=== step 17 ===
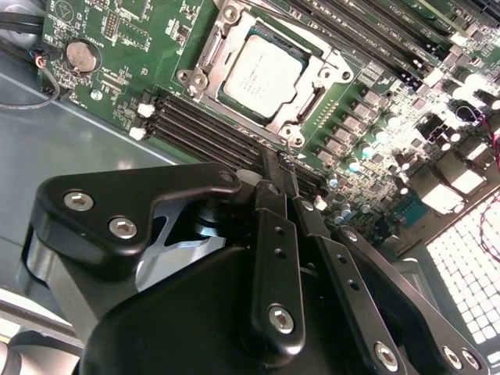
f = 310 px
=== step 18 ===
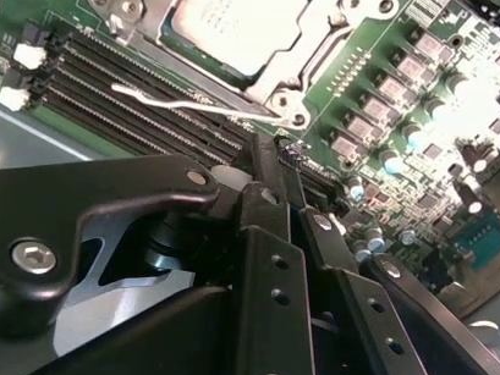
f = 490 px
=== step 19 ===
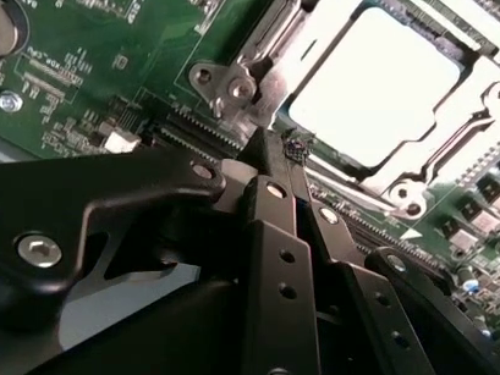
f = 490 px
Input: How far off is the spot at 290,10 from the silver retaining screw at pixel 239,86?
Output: Around 28 mm
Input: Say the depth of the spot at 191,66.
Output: Around 159 mm
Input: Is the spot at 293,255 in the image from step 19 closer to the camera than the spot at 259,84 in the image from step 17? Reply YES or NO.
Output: YES
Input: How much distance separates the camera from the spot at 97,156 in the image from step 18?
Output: Around 218 mm
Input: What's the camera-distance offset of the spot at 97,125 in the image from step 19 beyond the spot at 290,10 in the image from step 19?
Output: Around 30 mm
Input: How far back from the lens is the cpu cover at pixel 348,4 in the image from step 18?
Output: Around 179 mm
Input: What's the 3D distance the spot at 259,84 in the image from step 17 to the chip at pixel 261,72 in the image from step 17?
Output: Around 8 mm
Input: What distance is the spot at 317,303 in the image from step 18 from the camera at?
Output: Around 102 mm
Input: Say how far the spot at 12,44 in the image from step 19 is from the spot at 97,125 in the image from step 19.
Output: Around 38 mm
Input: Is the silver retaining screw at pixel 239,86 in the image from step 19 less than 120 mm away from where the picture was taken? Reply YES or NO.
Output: NO
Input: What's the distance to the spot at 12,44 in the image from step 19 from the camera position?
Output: Around 151 mm
